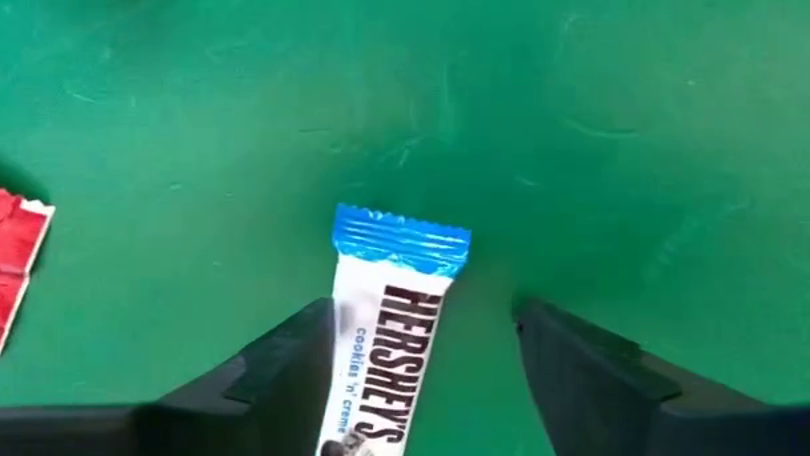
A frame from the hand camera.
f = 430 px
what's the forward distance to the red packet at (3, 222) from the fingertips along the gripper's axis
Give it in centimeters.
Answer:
About 2.7 cm
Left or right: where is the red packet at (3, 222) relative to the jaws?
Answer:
Left
